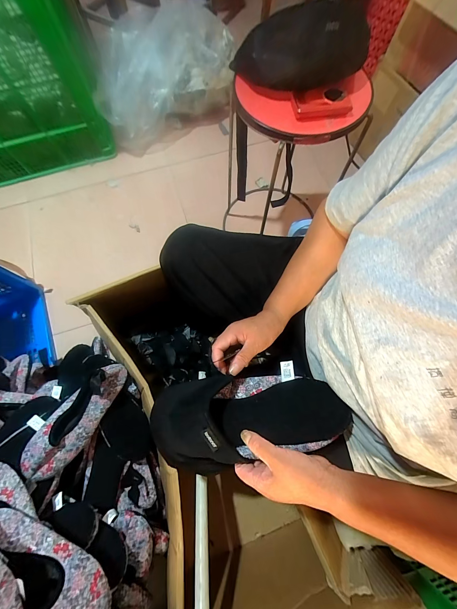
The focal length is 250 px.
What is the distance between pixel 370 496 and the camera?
0.288 m

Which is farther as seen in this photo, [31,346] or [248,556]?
[31,346]

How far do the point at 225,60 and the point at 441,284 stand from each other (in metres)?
1.409

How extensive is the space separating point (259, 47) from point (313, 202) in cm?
62.2

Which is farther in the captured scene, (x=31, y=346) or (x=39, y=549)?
(x=31, y=346)

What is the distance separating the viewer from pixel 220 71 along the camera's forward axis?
3.698 feet

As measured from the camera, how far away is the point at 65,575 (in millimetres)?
404

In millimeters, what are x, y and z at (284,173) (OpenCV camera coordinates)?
(211, -494, 955)

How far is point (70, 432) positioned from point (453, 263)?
68.2cm

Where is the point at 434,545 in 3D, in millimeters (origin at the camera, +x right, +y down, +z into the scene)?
(209, 245, 257)

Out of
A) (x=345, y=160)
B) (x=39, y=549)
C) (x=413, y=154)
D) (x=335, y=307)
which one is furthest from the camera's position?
(x=345, y=160)

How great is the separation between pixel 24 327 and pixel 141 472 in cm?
66.4

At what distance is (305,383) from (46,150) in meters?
1.358

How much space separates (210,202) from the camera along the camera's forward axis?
1.312 meters

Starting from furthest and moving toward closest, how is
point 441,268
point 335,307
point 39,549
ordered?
1. point 39,549
2. point 335,307
3. point 441,268

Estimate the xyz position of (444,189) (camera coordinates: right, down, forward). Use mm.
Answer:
(187, -99, 219)

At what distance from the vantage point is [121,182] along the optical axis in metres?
1.105

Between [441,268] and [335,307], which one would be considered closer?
[441,268]

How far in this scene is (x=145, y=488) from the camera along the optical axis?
1.891ft

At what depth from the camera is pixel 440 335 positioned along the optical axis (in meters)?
0.218

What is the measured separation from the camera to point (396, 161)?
263 millimetres

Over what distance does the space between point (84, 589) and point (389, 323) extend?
601 mm

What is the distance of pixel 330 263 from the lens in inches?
16.18
